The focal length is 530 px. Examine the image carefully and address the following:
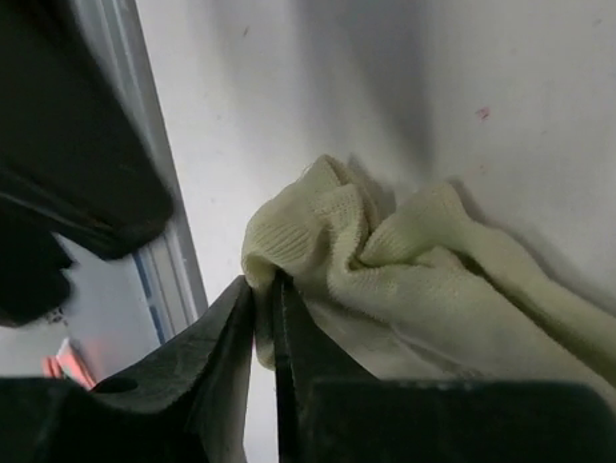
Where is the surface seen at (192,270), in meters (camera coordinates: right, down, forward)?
(-0.059, 0.020, 0.265)

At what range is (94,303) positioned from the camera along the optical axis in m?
0.512

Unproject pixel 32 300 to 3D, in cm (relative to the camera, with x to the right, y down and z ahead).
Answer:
(-4.4, 1.1, 8.1)

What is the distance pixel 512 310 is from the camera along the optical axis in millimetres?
108

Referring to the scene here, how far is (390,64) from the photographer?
0.382 ft

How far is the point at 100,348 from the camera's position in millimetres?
592

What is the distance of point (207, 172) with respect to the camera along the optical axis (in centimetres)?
20.9

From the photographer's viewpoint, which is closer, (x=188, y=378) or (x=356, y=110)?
(x=188, y=378)

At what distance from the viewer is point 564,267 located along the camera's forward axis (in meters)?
0.102

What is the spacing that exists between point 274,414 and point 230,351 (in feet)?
0.525

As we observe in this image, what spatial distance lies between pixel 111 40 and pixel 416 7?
0.558 ft

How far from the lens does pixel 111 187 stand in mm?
64

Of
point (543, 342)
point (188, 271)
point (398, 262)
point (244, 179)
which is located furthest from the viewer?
point (188, 271)

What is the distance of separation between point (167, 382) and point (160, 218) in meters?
0.025

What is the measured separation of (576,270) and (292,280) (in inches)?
2.66

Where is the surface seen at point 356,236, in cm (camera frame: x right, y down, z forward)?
(1.2, 0.1, 13.1)

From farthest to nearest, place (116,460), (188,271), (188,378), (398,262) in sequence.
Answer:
(188,271) > (398,262) > (188,378) > (116,460)

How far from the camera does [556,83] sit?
91 mm

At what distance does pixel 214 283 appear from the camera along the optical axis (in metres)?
0.248

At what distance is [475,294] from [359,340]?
0.129ft

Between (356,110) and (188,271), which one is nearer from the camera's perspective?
(356,110)

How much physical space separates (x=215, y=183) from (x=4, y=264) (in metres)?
0.130

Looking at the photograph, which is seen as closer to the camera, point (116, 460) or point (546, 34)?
point (116, 460)
